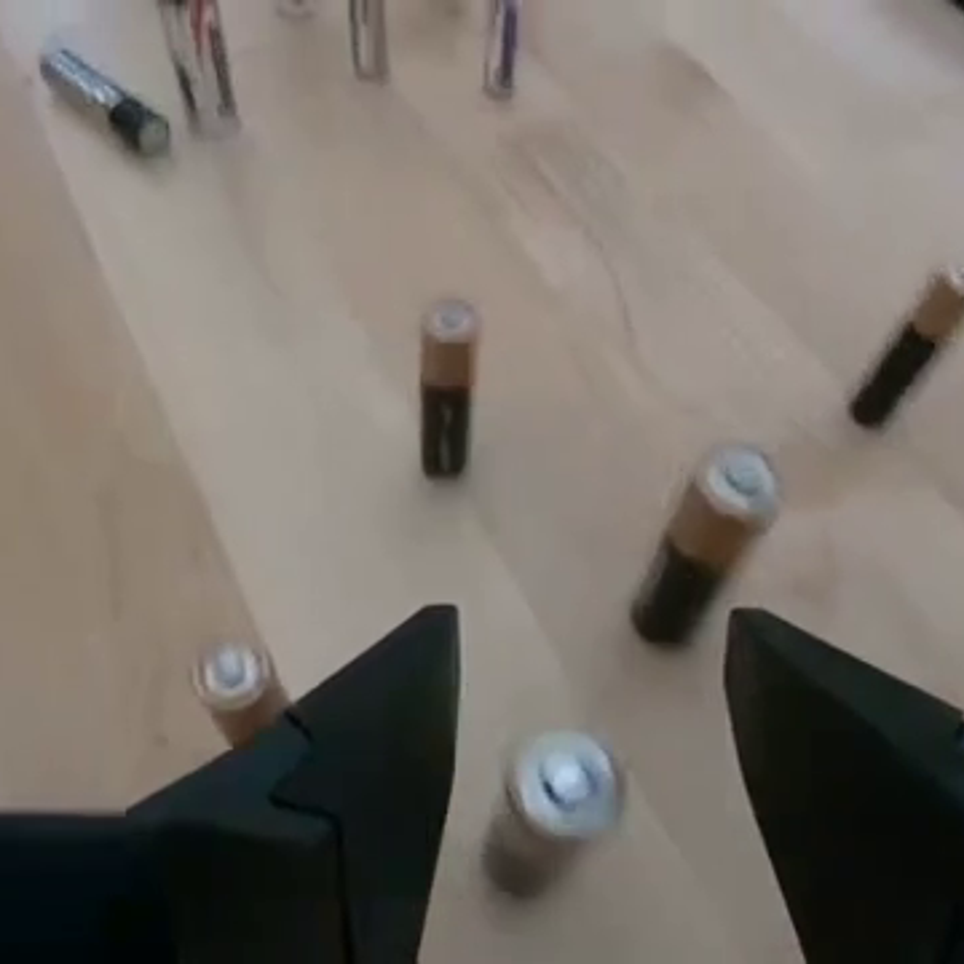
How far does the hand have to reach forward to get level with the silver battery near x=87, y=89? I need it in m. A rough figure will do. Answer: Looks like 0.15 m.
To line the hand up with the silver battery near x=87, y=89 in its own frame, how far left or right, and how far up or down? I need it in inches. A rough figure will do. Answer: Go 5 in to the left and 3 in up.
